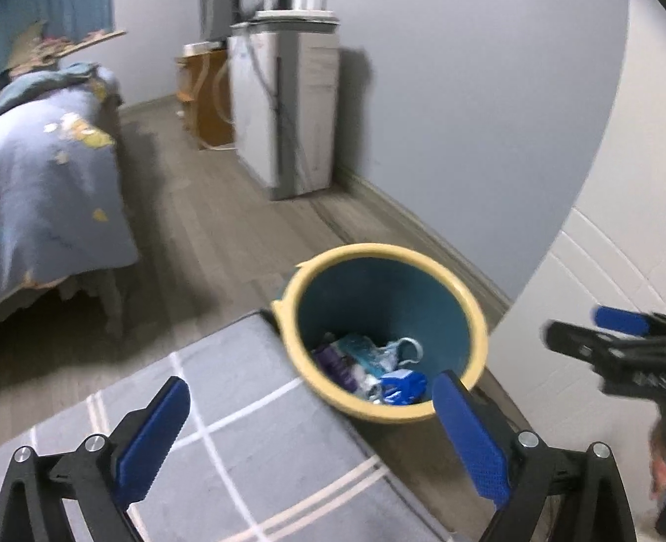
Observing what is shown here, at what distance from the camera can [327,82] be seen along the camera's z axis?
812 millimetres

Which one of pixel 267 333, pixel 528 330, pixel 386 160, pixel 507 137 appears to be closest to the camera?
pixel 267 333

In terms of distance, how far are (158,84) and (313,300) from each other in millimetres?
3036

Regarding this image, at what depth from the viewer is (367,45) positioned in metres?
0.72

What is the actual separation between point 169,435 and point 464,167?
0.75m

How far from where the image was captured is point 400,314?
51.0 centimetres

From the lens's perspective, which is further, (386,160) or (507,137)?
(386,160)

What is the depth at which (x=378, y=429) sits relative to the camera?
0.50 meters

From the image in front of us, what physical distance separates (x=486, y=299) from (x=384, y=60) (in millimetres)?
709

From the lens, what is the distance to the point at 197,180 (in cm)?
110.0

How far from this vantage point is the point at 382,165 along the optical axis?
2.970 ft

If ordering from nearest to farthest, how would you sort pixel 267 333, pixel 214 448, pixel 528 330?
pixel 214 448, pixel 267 333, pixel 528 330

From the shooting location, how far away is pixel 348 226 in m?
0.94

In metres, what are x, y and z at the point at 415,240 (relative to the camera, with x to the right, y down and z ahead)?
(0.246, -0.092, 0.878)

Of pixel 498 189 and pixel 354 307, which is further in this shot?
pixel 498 189

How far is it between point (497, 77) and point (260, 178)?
0.83m

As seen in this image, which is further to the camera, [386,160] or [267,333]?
[386,160]

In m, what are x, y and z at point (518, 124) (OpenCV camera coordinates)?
(0.386, -0.309, 0.488)

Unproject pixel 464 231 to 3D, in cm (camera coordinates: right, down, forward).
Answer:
(34.0, -10.6, 72.7)

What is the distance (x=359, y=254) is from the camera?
43.9 centimetres

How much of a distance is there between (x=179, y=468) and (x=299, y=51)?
94.8 centimetres

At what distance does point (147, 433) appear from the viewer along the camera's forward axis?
0.217 feet

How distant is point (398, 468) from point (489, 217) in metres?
0.57
